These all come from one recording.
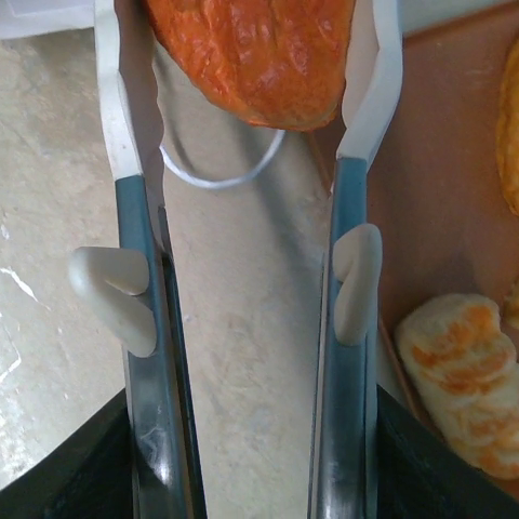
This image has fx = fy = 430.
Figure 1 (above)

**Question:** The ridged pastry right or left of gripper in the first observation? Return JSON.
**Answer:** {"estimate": "right"}

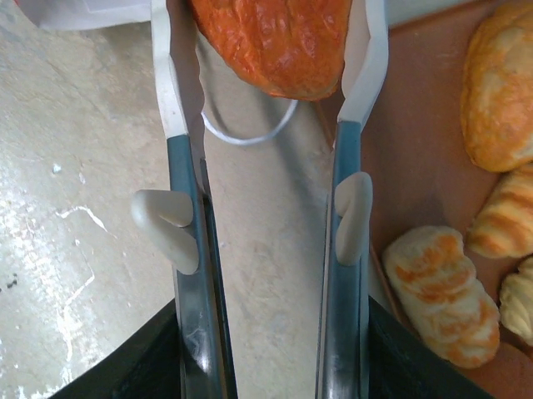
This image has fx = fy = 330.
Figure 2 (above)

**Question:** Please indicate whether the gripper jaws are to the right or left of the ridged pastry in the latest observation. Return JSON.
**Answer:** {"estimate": "left"}

